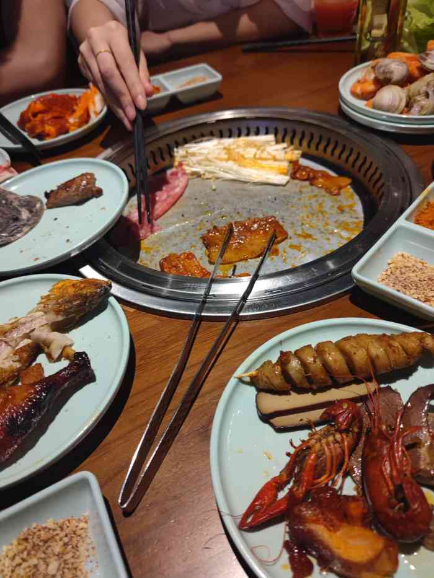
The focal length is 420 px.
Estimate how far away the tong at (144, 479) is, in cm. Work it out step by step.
Edges: (274, 232), (124, 514)
Physical size ≈ 25.2 cm
Size in the image = √((274 - 124)² + (514 - 232)²) = 319 px
Distance = focal length · physical size / size in the image = 420 · 25.2 / 319 = 33.2 cm
